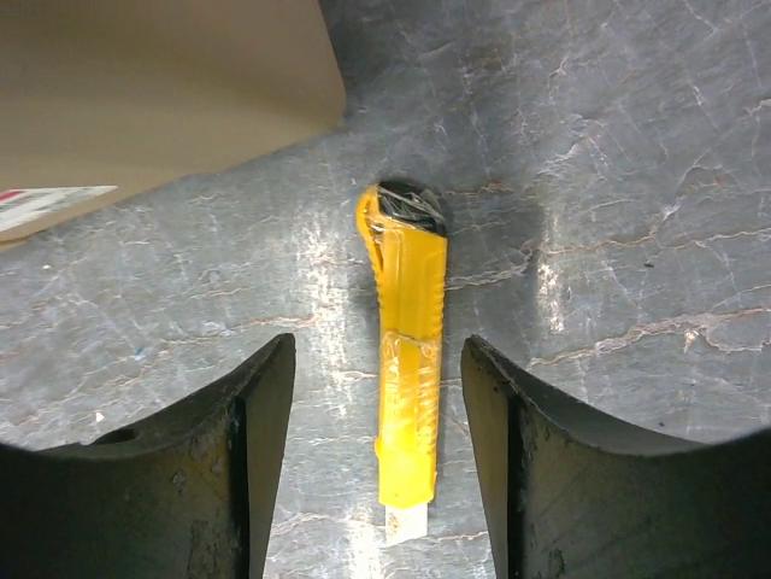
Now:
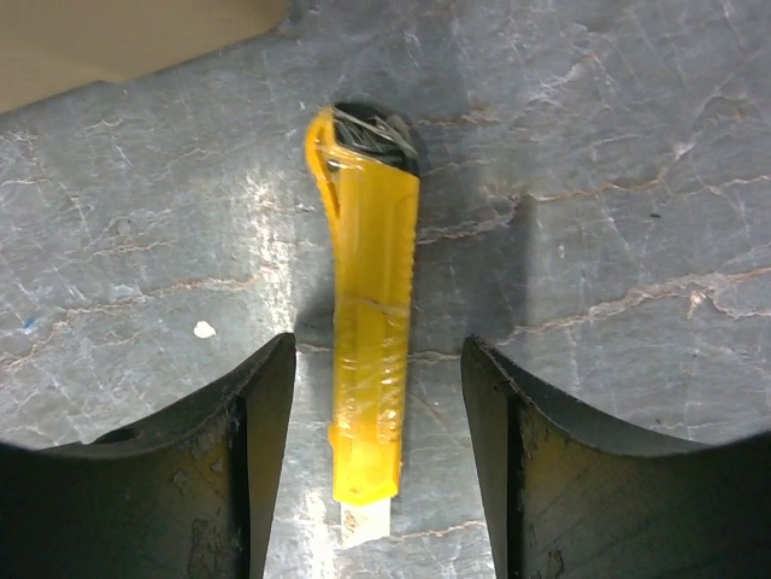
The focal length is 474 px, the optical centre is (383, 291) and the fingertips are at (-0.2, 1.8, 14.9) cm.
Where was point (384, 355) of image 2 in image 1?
[420, 381]
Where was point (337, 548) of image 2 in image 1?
[382, 546]
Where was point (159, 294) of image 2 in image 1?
[240, 330]
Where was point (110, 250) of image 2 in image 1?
[202, 294]
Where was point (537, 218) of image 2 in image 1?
[547, 268]
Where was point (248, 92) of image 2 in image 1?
[311, 172]
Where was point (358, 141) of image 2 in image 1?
[397, 211]
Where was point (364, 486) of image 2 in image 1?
[405, 491]
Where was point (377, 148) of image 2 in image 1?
[412, 217]
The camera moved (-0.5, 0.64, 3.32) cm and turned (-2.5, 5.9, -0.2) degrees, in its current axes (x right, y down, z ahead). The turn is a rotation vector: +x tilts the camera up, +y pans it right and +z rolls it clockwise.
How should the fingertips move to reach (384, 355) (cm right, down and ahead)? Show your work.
In image 1: (420, 381)
Lens distortion: small
Corrected for the turn = (420, 381) rotated by (2.5, -5.9, 0.2) degrees = (371, 360)
Parallax in x = 371 - 384 = -13 px
Pixels from centre = 371 - 383 = -12 px
Depth = (focal length · move right - pixels from centre · move ahead) / parallax = (474 · (-0.5) - (-12) · 3.32) / (-13) = (-237 - (-39.84)) / (-13) = -197.16 / (-13) = 15.2 cm
Right of the camera = (x - centre x) · depth / focal length = (384 - 383) · 15.2 / 474 = 0.0 cm
Down from the camera = (y - centre y) · depth / focal length = (355 - 291) · 15.2 / 474 = 2.1 cm
From the fingertips = (right, down, depth) - fingertips = (0.0, 2.1, 15.2) - (-0.2, 1.8, 14.9) = (0.2, 0.3, 0.3) cm
Between the fingers? yes
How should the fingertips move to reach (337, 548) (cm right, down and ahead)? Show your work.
In image 1: (382, 546)
Lens distortion: small
Corrected for the turn = (382, 546) rotated by (2.5, -5.9, 0.2) degrees = (333, 521)
Parallax in y = 521 - 548 = -27 px
Pixels from centre = 521 - 291 = 230 px
Depth = (focal length · move down - pixels from centre · move ahead) / parallax = (474 · 0.64 - 230 · 3.32) / (-27) = (303.36 - 763.6) / (-27) = -460.24 / (-27) = 17.0 cm
Right of the camera = (x - centre x) · depth / focal length = (337 - 383) · 17.0 / 474 = -1.6 cm
Down from the camera = (y - centre y) · depth / focal length = (548 - 291) · 17.0 / 474 = 9.2 cm
From the fingertips = (right, down, depth) - fingertips = (-1.6, 9.2, 17.0) - (-0.2, 1.8, 14.9) = (-1.4, 7.4, 2.1) cm
Between the fingers? no
